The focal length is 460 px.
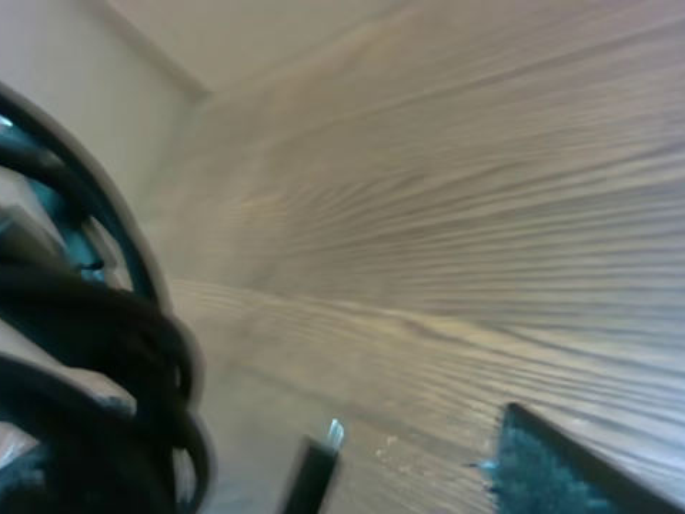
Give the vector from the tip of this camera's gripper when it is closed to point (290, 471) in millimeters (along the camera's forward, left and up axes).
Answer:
(237, 35, -120)

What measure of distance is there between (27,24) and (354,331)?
2.635ft

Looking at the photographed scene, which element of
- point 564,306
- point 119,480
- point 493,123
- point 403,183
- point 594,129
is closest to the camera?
point 119,480

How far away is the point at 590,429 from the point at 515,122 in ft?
0.698

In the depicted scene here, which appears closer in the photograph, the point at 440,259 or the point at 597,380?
the point at 597,380

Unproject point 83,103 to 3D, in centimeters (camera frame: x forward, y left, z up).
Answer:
(81.0, 46.4, 27.5)

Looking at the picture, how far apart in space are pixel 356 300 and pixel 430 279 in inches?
2.62

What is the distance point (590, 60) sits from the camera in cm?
31.8

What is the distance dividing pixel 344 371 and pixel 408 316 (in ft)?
0.210

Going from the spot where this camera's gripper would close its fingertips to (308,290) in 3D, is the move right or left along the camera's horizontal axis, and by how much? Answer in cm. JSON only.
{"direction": "left", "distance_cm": 2.7}

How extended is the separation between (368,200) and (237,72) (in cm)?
51.7

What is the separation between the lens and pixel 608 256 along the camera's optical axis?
253 millimetres

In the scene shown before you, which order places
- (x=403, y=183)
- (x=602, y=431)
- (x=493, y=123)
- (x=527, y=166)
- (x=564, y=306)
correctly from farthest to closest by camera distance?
(x=403, y=183), (x=493, y=123), (x=527, y=166), (x=564, y=306), (x=602, y=431)

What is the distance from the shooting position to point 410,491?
0.877 ft

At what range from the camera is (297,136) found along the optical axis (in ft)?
1.806

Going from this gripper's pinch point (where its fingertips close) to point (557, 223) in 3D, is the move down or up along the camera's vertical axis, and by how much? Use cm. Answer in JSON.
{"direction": "up", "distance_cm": 5.4}

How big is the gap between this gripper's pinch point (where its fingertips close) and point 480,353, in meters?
0.202

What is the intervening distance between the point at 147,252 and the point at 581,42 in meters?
0.627

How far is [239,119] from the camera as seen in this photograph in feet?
2.314

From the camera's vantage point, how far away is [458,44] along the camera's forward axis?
0.422 m

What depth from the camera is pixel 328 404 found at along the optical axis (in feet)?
1.100

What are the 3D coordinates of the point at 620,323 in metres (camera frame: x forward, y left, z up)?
(0.235, -0.139, -0.033)

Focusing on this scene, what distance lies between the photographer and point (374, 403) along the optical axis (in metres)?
0.311

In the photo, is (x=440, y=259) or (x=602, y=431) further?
(x=440, y=259)

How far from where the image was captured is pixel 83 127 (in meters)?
0.813

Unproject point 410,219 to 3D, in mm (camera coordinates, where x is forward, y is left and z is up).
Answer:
(365, -53, 30)

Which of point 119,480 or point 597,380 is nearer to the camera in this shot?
point 119,480
